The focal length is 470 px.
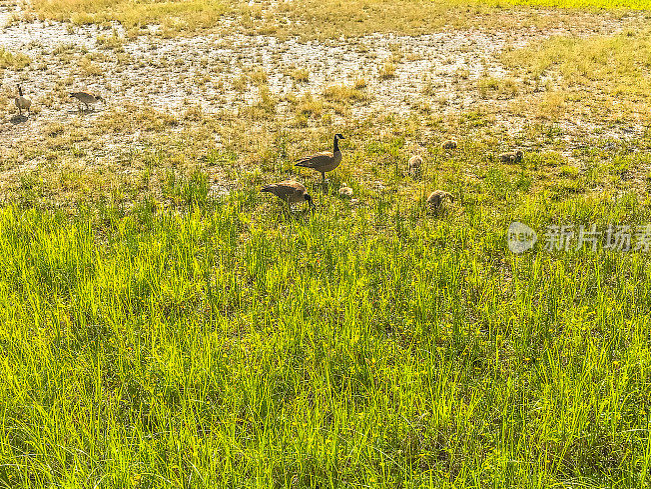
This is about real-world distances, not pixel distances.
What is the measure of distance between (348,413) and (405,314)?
1.55 meters

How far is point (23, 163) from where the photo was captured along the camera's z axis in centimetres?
1025

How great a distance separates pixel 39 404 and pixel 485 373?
153 inches

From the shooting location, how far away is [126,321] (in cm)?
522

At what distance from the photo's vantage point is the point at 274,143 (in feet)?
36.6

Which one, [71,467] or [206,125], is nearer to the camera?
[71,467]

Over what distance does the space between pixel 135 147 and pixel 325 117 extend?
16.0 ft

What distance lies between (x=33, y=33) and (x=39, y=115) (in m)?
12.2

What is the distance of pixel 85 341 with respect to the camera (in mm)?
5031

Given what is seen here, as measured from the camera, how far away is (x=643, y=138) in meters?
10.6

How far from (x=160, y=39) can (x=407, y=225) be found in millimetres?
17929

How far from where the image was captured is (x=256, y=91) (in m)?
14.9

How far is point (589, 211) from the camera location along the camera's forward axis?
759 centimetres

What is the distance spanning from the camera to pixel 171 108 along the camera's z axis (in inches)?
534

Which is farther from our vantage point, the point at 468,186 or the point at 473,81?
the point at 473,81

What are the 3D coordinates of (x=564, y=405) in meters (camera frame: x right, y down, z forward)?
(1.97, 1.32, 3.91)

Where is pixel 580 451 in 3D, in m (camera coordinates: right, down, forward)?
(2.01, 1.62, 3.73)

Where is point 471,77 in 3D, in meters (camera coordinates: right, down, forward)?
(4.91, -5.60, 15.74)

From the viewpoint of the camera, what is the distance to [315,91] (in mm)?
14818

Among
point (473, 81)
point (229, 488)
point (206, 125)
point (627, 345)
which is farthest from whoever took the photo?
point (473, 81)

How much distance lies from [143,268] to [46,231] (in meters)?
2.32

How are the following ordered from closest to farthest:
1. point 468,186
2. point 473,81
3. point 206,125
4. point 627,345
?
point 627,345 → point 468,186 → point 206,125 → point 473,81

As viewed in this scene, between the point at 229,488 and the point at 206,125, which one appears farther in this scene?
the point at 206,125
